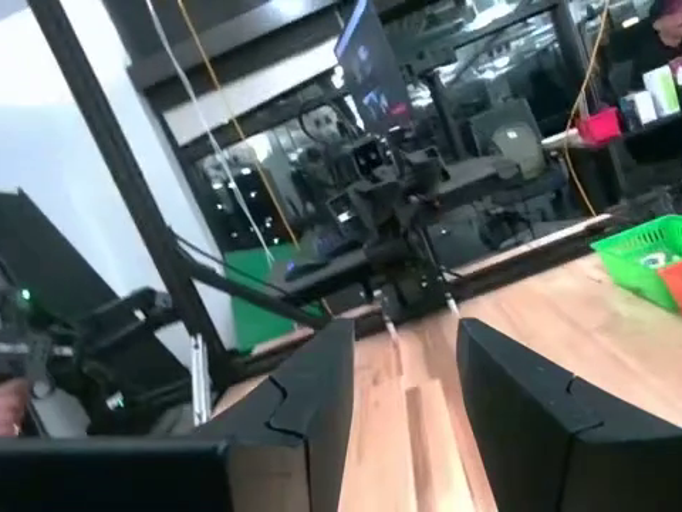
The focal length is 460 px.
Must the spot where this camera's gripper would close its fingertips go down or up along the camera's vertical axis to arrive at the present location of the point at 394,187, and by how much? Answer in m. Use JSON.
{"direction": "up", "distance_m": 0.099}

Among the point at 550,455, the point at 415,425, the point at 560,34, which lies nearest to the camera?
the point at 550,455

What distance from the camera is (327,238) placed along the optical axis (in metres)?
1.348

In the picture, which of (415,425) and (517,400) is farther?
(415,425)

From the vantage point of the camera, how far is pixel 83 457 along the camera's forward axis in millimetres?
36

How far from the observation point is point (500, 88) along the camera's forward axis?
3.485 metres

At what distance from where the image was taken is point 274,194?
3690 millimetres

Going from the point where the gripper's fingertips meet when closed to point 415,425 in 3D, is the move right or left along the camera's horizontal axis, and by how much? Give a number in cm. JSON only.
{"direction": "right", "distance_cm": 6.1}

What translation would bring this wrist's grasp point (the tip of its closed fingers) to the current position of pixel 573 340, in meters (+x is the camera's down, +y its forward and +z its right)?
(0.076, 0.392, 0.244)

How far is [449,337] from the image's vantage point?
0.644 meters

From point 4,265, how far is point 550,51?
3704 millimetres

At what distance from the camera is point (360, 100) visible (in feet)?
4.591

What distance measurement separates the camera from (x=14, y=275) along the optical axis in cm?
223.4

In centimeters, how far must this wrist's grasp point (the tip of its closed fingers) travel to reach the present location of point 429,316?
66.2

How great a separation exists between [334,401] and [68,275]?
3017 mm

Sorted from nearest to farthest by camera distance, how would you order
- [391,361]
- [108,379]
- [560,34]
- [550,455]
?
[550,455] → [391,361] → [108,379] → [560,34]

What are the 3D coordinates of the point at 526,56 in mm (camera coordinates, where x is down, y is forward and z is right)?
(-1518, 3406, 1411)

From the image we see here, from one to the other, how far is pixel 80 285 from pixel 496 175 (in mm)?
2508

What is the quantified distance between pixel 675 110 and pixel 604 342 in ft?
7.001

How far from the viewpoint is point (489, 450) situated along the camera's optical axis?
83 millimetres

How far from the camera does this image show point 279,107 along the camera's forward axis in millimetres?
3527

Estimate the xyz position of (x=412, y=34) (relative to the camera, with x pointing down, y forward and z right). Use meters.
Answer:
(-1.690, 3.483, 0.551)

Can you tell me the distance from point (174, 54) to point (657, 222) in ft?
11.500

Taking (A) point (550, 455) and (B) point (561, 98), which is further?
(B) point (561, 98)

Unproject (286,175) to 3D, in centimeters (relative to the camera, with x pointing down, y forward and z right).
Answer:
(-63.1, 365.2, -42.3)

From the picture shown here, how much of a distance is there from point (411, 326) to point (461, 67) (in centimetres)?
327.3

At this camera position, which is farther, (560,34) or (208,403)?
(560,34)
